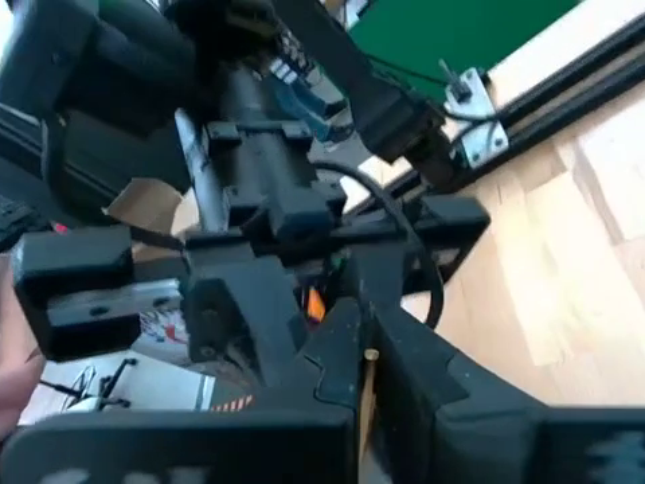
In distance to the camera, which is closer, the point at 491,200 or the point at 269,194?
the point at 269,194

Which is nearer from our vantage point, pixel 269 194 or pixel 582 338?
pixel 269 194

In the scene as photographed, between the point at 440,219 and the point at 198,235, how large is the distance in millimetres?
103

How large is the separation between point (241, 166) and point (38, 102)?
0.084m

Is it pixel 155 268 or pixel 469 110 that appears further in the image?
pixel 469 110

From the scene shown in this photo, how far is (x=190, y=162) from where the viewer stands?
0.209 m

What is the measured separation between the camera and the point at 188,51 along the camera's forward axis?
19.8 cm

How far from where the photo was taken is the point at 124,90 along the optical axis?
7.27 inches

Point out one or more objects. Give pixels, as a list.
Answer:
- handle [368, 389]

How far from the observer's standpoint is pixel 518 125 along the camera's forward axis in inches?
20.62

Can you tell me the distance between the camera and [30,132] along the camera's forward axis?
53.9 centimetres

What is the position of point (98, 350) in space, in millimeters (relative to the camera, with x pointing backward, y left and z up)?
(-168, 86, -42)

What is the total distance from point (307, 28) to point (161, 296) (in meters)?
0.359

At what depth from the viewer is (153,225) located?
0.367m

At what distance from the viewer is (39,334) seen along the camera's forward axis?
0.152 metres

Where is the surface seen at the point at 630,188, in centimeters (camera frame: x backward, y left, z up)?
(-39.0, -27.9, 4.8)

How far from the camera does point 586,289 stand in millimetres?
376

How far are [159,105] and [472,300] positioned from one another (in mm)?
370
